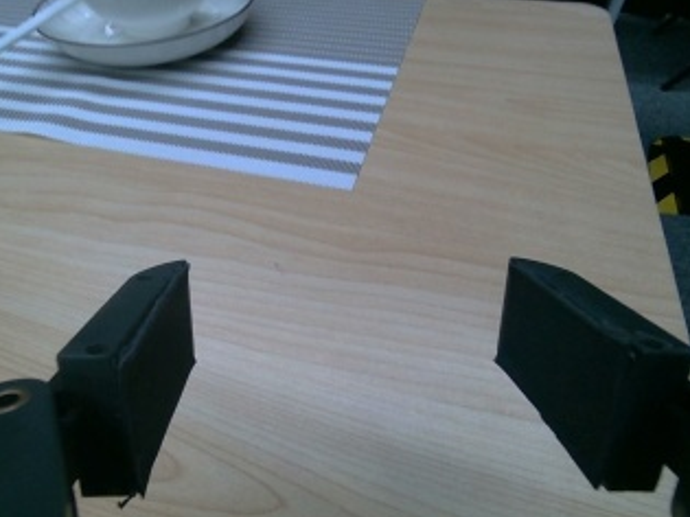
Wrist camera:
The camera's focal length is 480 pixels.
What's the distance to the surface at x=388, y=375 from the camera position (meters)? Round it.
~0.20 metres.

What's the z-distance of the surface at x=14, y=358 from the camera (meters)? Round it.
~0.20 metres.

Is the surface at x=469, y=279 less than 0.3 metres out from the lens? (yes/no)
Yes.

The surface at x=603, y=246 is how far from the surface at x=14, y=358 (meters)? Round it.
~0.28 metres.

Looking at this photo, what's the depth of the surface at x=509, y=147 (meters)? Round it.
~0.30 metres.

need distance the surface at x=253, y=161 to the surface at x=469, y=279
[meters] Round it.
~0.15 metres.

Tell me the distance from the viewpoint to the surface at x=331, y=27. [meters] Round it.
~0.42 metres.

